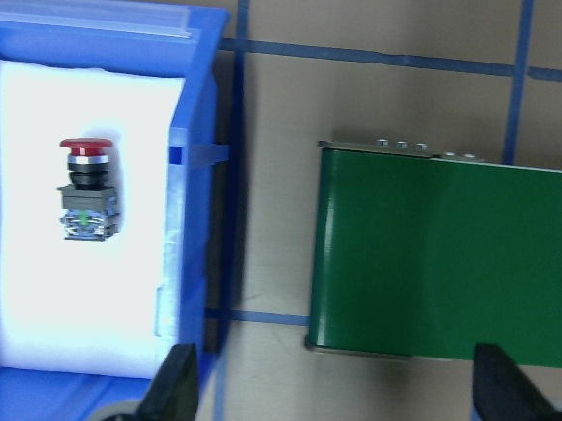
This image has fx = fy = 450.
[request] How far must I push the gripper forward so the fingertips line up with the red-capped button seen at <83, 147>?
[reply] 18.3 cm
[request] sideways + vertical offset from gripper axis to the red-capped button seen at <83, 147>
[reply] 17.7 cm left, then 6.9 cm up
